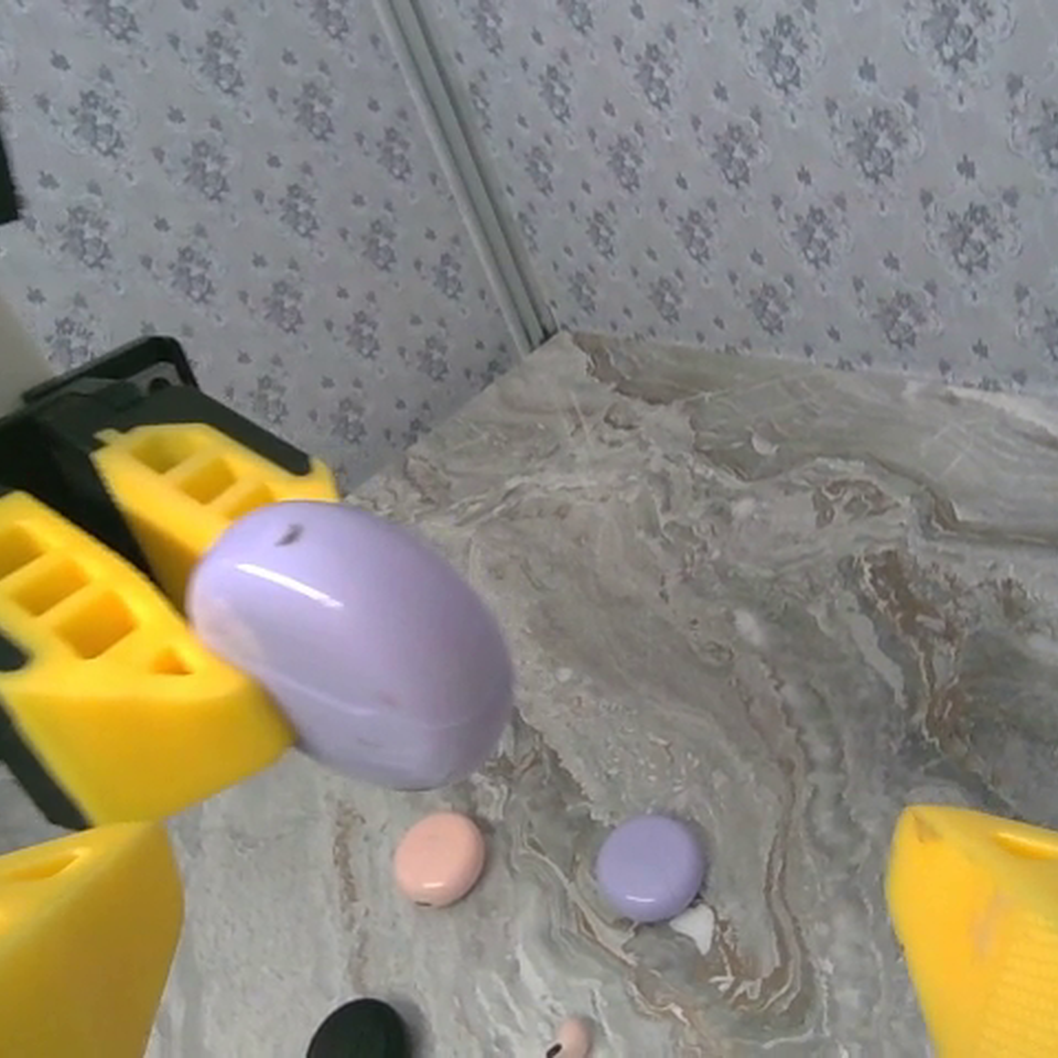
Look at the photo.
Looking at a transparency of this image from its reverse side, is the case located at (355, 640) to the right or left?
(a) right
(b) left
(a) right

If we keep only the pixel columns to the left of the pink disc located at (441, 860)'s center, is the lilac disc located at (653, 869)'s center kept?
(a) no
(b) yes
(a) no

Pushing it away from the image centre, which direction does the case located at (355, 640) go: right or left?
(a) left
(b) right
(a) left

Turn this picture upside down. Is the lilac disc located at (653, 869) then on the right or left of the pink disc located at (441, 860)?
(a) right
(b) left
(b) left

